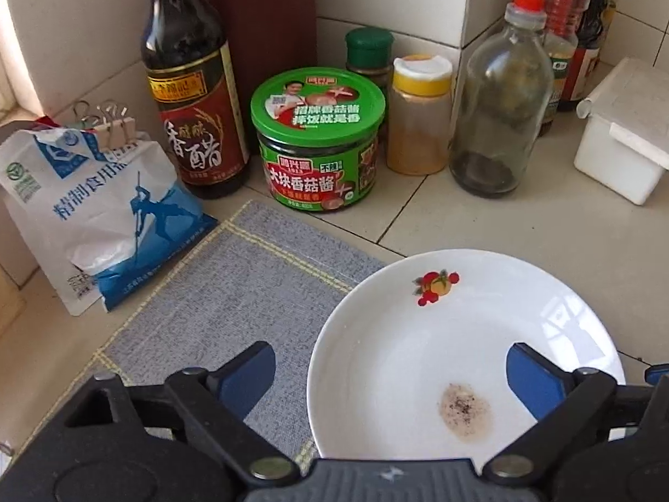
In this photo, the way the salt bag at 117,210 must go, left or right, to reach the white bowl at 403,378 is right.
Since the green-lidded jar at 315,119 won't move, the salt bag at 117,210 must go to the right in the image to meet it.
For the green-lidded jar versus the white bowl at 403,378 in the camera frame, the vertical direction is up.
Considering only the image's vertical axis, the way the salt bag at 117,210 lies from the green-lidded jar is down.
